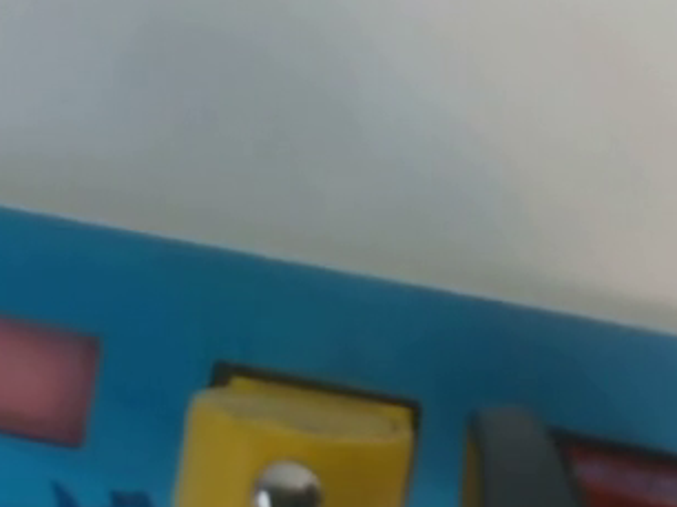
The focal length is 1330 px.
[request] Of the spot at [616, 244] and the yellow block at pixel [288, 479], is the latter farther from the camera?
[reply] no
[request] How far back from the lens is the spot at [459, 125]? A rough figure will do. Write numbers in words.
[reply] one hundred sixty millimetres
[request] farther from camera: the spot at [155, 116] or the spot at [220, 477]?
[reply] the spot at [155, 116]
